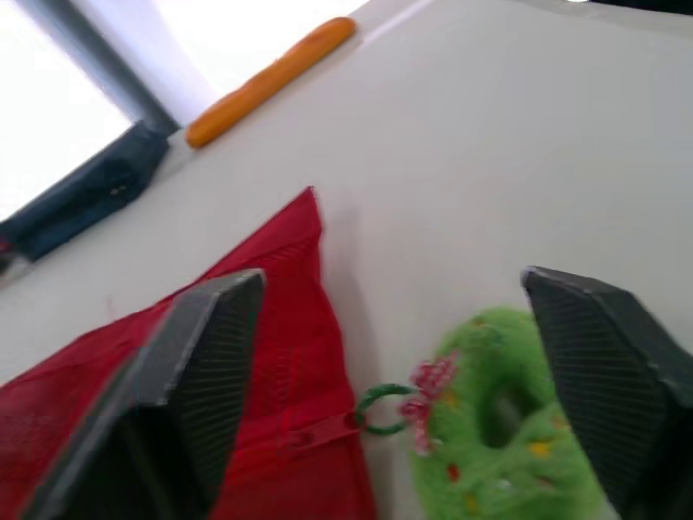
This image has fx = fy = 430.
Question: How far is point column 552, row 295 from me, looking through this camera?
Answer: ~3.5 in

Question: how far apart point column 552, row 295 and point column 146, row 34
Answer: ~38.0 in

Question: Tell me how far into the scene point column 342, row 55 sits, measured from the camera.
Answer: ~22.9 in

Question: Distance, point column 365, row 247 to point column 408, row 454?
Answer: ~4.7 in

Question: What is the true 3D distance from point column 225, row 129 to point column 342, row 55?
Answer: ~8.0 in

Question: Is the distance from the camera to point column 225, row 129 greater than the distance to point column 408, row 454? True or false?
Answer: true

